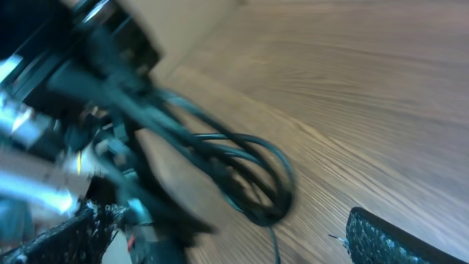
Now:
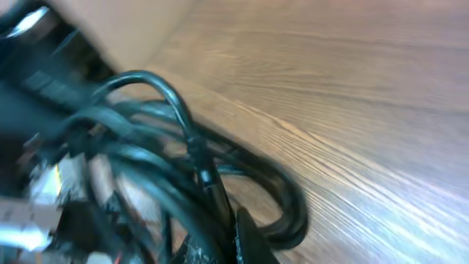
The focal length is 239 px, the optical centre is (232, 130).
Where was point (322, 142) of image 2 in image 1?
[343, 147]
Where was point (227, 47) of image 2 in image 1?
[258, 53]
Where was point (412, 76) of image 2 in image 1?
[441, 92]
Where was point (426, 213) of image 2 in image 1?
[443, 223]
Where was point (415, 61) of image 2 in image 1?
[446, 77]
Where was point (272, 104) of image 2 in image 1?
[296, 109]
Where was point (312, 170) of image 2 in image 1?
[330, 173]
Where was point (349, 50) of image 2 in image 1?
[378, 63]
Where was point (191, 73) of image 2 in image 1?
[221, 75]
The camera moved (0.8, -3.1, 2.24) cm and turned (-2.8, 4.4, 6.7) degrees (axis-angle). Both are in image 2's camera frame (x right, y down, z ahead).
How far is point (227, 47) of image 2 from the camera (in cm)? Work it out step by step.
Match in image 1: (258, 53)
Lens distortion: small
Corrected for the turn = (258, 53) rotated by (2.8, -4.4, -6.7) degrees = (230, 39)
Disparity in y = 39 − 47 = -8 px, too small to triangulate
Estimated depth ≈ 69.4 cm
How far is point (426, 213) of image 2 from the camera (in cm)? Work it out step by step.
Match in image 1: (443, 223)
Lens distortion: small
Corrected for the turn = (443, 223) rotated by (2.8, -4.4, -6.7) degrees = (417, 182)
Disparity in y = 182 − 213 = -31 px
Pixels from centre = 182 − 130 = 52 px
Depth = (focal length × move down − pixels from centre × move ahead) / disparity = (239 × (-3.1) − 52 × 2.24) / (-31) = (-740.9 − 116.48) / (-31) = -857.38 / (-31) = 27.7 cm
